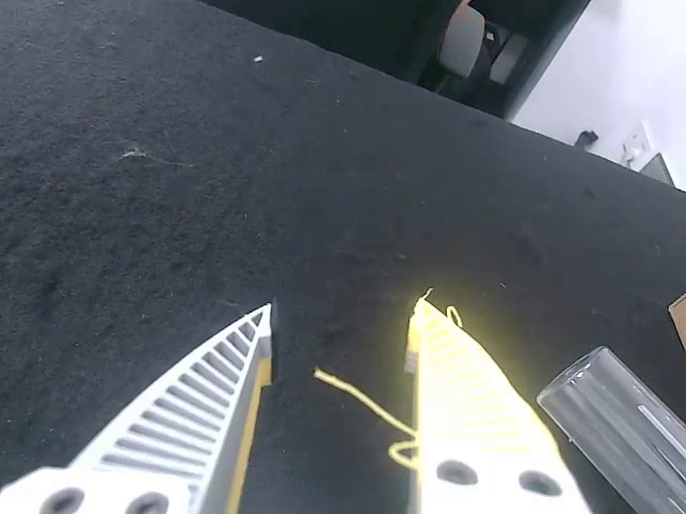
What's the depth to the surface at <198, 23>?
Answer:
388mm.
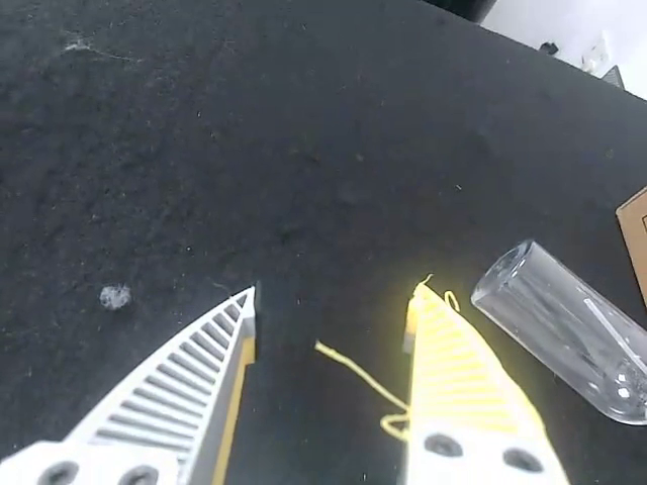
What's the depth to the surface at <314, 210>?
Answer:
238mm.
